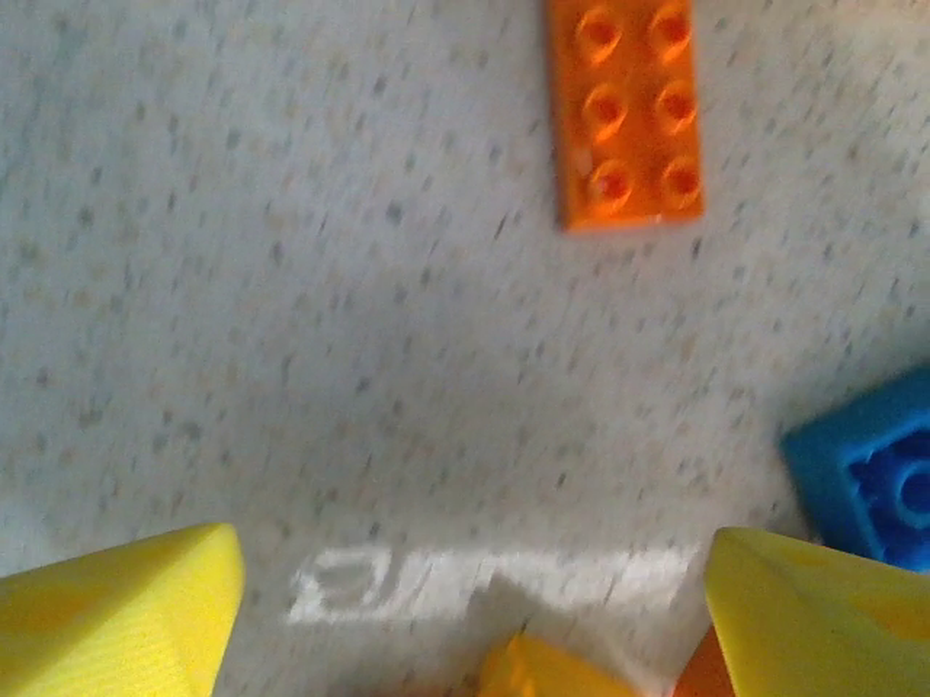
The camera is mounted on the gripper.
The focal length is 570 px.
L/R offset to the orange plate at column 628, row 111 (m): 0.03 right
the yellow brick at column 544, row 671 depth estimate (m): 0.13
vertical aim offset for the orange plate at column 628, row 111, gripper frame (m): 0.06 up
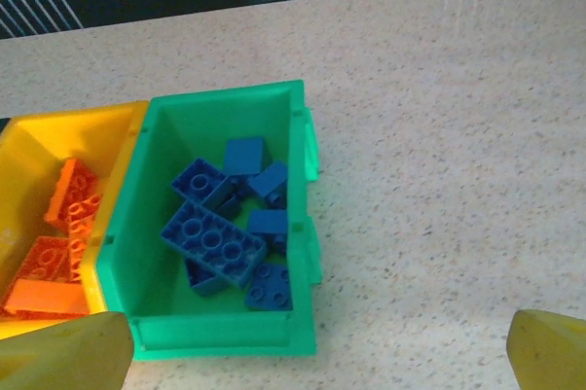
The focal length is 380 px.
L/R offset to the green bin at column 224, row 109 (m): 0.07 left
the green bin at column 224, row 109 depth estimate (m): 0.29
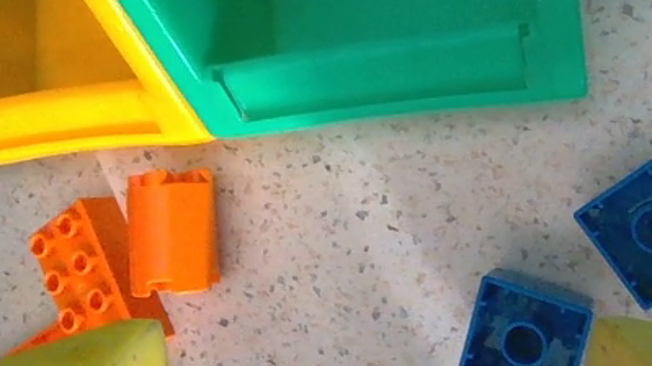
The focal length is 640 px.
L/R offset to the blue brick at column 525, row 343 (m): 0.04 right
the blue brick at column 525, row 343 depth estimate (m): 0.19
